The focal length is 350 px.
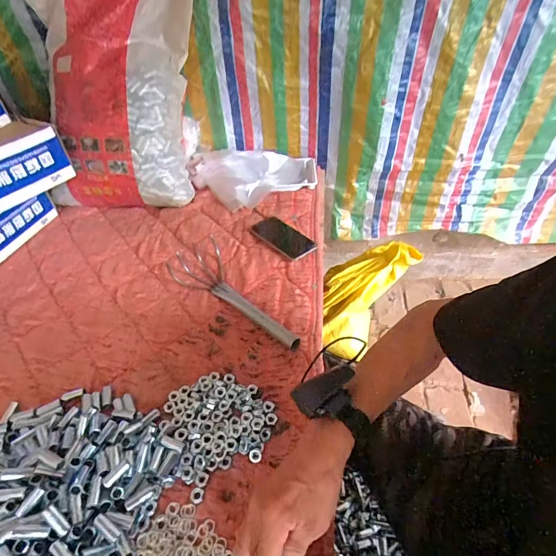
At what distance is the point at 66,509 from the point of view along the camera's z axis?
1.294 feet

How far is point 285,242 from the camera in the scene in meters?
0.78

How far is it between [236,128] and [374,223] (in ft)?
1.62

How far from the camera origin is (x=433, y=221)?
1077mm

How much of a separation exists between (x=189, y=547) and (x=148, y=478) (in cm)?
9.3

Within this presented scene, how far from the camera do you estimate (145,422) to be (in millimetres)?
499

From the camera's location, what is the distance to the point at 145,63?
68.3cm

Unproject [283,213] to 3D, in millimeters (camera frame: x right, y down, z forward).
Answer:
(12, -154, 843)

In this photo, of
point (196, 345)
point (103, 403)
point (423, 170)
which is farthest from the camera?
point (423, 170)

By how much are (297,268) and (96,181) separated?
47.2cm

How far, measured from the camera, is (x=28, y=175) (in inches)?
26.64

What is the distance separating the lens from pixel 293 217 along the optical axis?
32.45 inches

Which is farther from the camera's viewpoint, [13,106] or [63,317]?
[13,106]

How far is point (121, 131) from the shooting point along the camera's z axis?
28.31 inches

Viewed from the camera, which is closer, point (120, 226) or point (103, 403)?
point (103, 403)

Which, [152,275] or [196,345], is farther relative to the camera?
[152,275]

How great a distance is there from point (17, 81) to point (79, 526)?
923mm

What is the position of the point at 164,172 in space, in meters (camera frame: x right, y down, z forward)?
(-0.254, -0.234, 0.788)

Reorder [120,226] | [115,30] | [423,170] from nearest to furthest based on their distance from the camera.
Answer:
[115,30], [120,226], [423,170]

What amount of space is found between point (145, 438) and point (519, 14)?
105.9 centimetres

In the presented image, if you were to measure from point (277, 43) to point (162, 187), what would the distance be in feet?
1.26

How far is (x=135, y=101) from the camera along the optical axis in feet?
2.32

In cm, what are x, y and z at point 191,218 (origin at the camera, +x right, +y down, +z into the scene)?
(-20.2, -14.0, 83.0)
